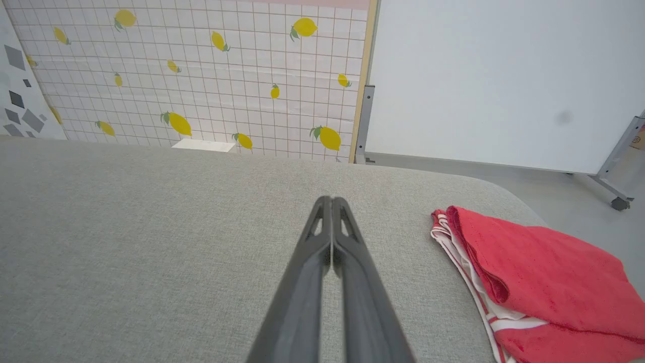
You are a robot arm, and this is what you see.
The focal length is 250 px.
Between pixel (237,310) and pixel (510,45), the one that comes first in depth is pixel (237,310).
Relative to the camera, pixel (421,262) sits at a depth of 26.8 cm.
The straight-line distance between pixel (421,262) and pixel (540,200) is 109.5 cm.
Measured point to point, pixel (510,45) and pixel (237,310) are 114.9 cm apart.
Given pixel (132,308) and pixel (255,128), the farther one from the lens is pixel (255,128).
